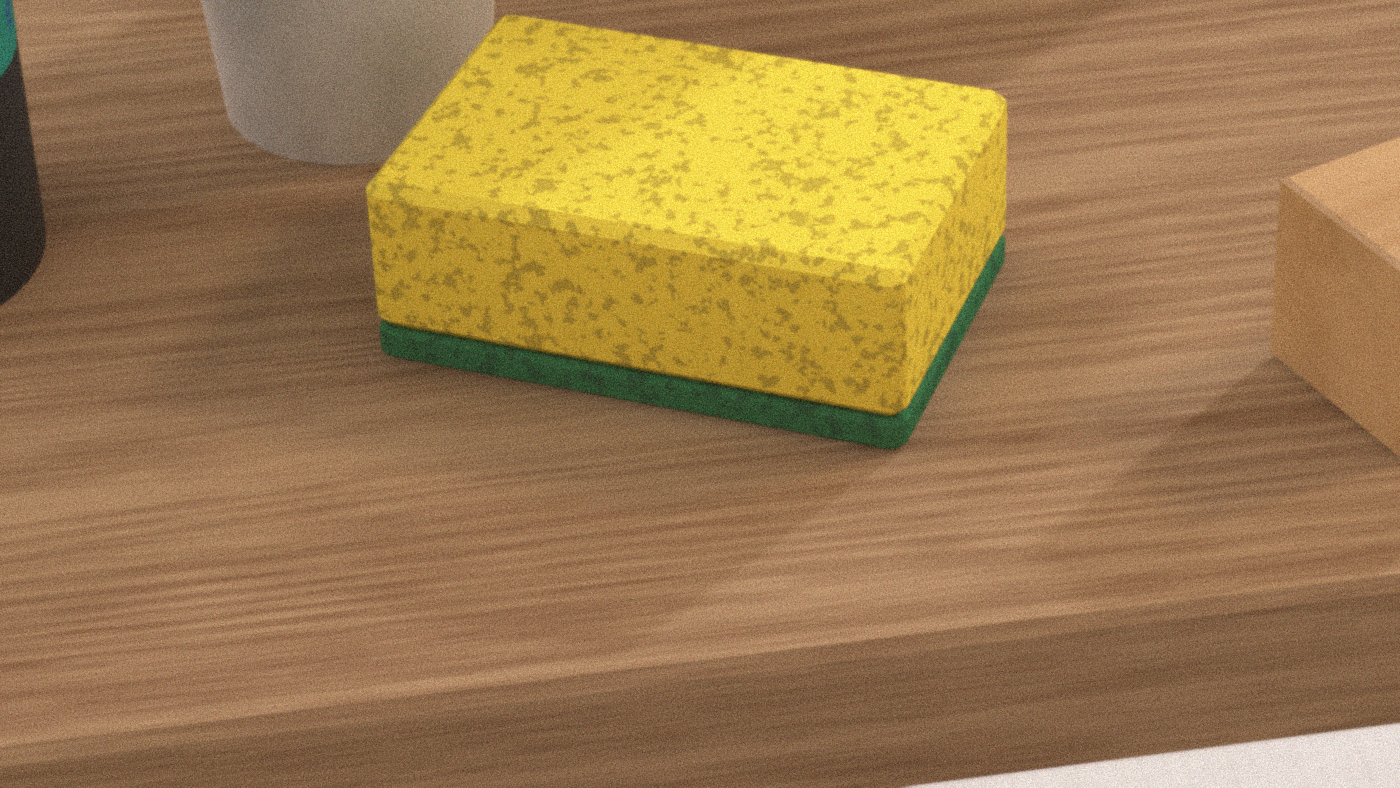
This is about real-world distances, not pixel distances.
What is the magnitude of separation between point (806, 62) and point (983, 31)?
81mm

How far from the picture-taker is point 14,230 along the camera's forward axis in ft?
2.260

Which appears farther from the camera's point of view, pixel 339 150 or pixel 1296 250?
pixel 339 150

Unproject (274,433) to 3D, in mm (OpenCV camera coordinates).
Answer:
(-68, 6, 658)

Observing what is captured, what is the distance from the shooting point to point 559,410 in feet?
2.169

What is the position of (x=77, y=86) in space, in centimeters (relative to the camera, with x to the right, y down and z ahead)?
(-11.4, -5.6, 74.9)

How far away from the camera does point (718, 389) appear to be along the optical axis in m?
0.654

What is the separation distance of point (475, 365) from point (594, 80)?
5.2 centimetres

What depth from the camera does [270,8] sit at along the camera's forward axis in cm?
70.4

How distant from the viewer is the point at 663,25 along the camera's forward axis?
76.0cm

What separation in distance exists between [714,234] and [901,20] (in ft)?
0.431

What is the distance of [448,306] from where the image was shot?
66.3 centimetres

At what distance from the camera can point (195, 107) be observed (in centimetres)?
74.1

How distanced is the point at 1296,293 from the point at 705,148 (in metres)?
0.097

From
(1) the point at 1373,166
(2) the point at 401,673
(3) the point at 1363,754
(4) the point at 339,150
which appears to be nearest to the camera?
(2) the point at 401,673

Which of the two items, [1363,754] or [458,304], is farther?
[1363,754]

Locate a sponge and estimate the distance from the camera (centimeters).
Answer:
(693, 228), 64.2 centimeters

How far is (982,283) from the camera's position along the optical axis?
67.8 centimetres
